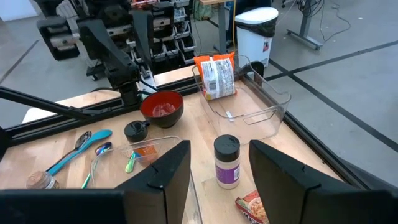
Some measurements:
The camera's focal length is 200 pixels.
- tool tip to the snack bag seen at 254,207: 268 mm
